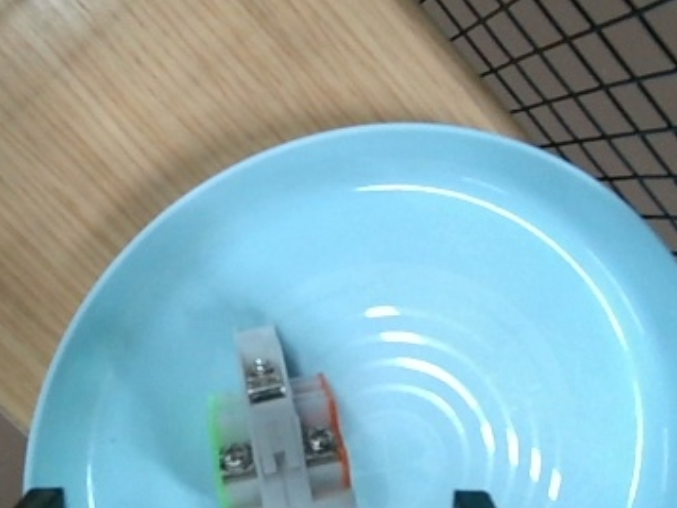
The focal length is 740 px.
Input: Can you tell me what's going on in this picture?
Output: A light blue plate sits on a wooden surface beside a black wire grid, holding a small grey part with metal screws and green and orange edges.
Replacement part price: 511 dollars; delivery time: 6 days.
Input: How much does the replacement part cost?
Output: 511 dollars
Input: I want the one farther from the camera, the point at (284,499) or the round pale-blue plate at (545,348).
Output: The farther one is the round pale-blue plate.
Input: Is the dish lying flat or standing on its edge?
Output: Lying flat
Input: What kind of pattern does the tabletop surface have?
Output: Striped wood grain
